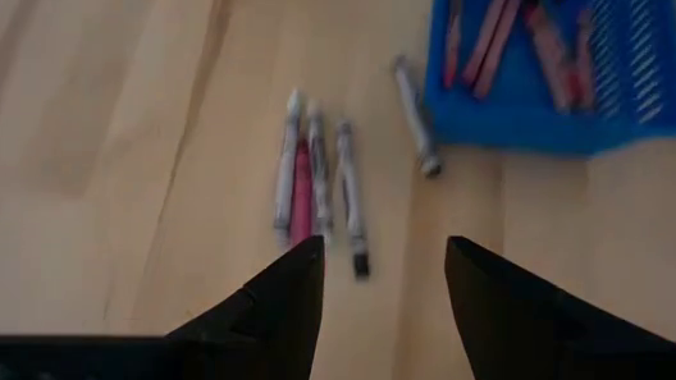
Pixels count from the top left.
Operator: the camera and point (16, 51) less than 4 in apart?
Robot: Nope
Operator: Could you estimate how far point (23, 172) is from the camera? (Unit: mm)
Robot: 242
